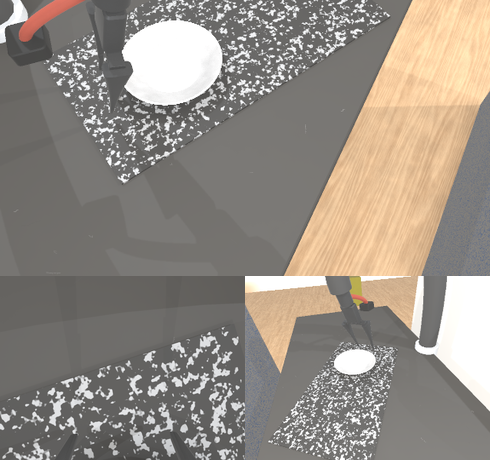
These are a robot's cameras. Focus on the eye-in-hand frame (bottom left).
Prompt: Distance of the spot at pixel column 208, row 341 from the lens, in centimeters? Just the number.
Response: 16.0

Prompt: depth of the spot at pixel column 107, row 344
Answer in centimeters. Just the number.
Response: 15.2

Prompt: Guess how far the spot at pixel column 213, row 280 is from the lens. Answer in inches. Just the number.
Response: 6.4

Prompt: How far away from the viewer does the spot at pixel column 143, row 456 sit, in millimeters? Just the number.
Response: 153

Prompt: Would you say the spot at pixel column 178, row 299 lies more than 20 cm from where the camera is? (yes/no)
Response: No.

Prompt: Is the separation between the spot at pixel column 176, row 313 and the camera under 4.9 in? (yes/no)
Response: No.

